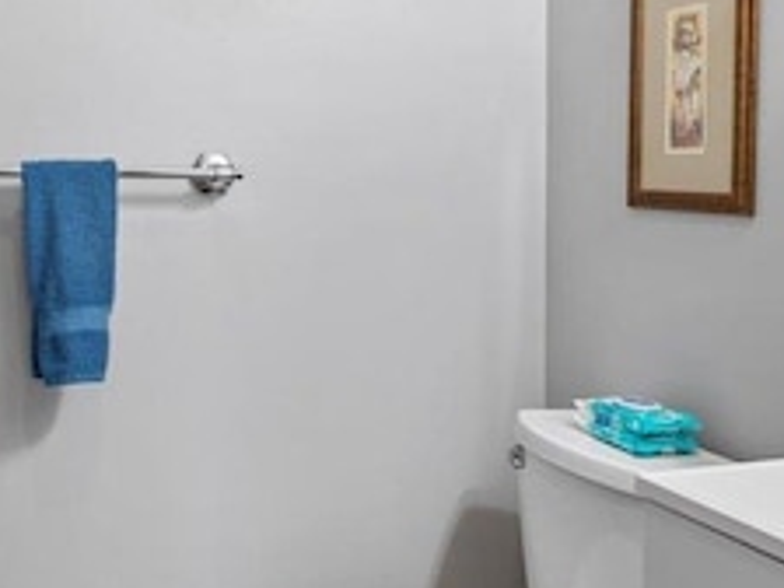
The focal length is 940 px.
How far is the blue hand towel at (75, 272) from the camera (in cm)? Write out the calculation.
Endpoints: (68, 159), (68, 386)
True size ≈ 38.3 cm
Size in pixels = 386 - 159 = 227 px
Distance from the camera = focal length * true size / size in pixels = 940 * 38.3 / 227 = 158.6 cm
